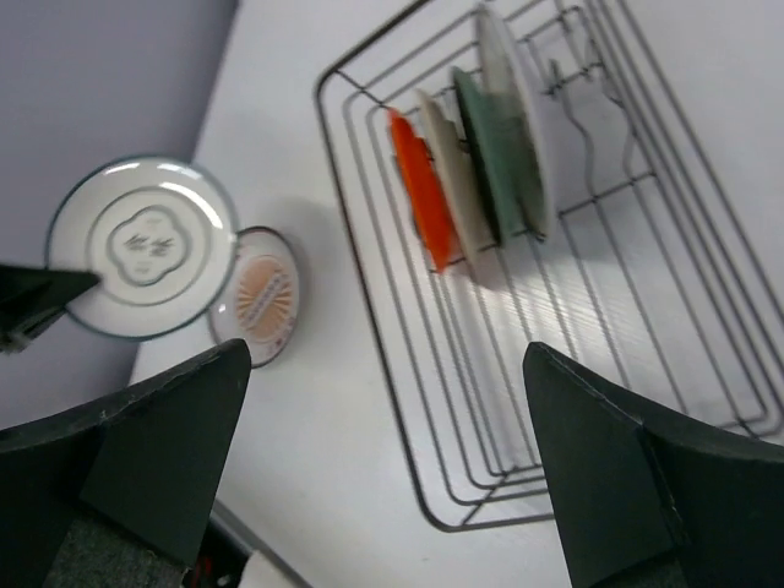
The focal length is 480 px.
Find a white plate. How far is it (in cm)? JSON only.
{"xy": [148, 223], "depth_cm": 44.7}
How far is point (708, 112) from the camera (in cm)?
37.0
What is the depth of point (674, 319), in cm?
36.7
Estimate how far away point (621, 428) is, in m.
0.082
